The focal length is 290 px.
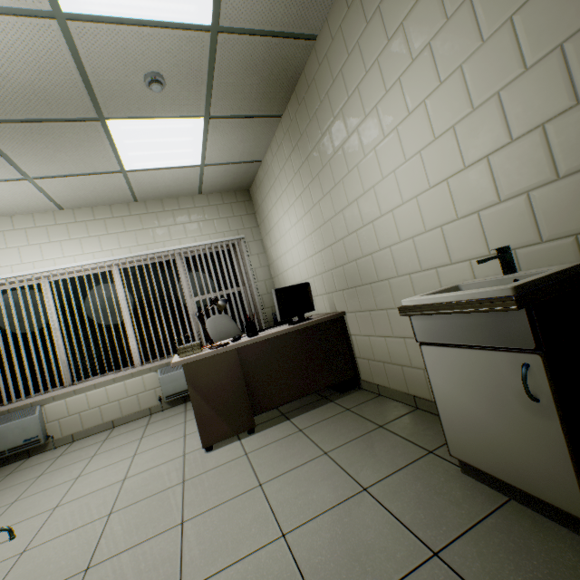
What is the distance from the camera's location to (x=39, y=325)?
4.22m

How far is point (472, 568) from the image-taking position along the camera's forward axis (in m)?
1.08

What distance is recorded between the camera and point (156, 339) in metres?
4.70

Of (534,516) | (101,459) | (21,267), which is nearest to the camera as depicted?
(534,516)

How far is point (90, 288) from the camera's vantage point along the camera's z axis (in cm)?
448

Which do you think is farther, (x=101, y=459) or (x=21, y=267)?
(x=21, y=267)

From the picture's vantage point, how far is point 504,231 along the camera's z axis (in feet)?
4.93

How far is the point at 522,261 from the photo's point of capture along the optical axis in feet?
4.78

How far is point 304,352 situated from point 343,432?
0.92 metres

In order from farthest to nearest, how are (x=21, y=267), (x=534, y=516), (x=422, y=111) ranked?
(x=21, y=267)
(x=422, y=111)
(x=534, y=516)

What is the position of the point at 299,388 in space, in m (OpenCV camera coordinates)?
(0.10, 1.02, 2.99)

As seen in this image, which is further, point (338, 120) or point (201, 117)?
point (201, 117)

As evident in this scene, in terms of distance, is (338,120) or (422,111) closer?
(422,111)

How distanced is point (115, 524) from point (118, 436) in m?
2.15

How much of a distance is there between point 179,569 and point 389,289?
2185mm

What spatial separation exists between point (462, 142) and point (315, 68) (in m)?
1.77

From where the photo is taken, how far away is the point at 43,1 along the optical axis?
1776 mm

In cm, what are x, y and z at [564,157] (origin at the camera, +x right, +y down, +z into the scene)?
(115, -56, 122)

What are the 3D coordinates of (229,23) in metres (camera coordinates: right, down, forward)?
(-0.46, -2.03, 2.20)

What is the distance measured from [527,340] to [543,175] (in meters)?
0.78

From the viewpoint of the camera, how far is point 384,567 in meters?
1.17

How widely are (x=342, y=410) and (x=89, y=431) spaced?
12.1 feet

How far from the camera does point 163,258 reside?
458cm
